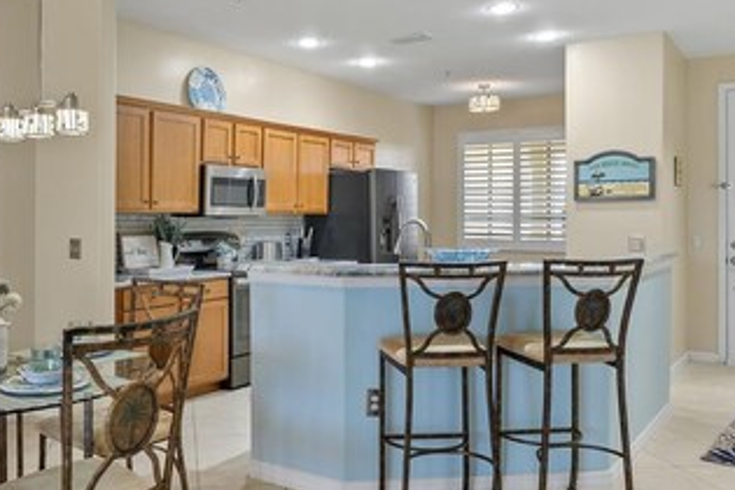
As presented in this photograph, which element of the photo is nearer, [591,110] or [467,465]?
[467,465]

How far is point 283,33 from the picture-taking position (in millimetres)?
5590

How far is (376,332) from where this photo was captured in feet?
11.5

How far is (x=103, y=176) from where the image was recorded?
166 inches

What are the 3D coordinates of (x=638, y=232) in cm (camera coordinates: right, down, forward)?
(200, -10, 600)

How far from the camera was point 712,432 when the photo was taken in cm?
484

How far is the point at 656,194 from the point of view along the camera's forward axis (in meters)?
5.89

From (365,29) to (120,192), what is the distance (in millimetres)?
2159

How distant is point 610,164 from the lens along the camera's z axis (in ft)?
19.9

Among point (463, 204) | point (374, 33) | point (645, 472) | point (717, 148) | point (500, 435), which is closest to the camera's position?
point (500, 435)

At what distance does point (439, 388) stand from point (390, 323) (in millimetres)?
380

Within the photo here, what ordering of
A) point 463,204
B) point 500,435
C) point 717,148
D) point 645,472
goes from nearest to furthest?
point 500,435
point 645,472
point 717,148
point 463,204

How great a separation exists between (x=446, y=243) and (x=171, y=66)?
4.57 m

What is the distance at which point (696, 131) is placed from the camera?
704 cm

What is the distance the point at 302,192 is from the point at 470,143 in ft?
9.71

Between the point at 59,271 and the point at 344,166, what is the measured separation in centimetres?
359

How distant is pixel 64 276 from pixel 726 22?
4.90 metres

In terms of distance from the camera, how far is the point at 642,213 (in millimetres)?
5968

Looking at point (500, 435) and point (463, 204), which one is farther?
point (463, 204)

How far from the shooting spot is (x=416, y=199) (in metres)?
8.08

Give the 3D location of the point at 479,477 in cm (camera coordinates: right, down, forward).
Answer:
(50, 108, 363)

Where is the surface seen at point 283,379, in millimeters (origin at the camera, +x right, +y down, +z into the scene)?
(-419, 648, 3617)
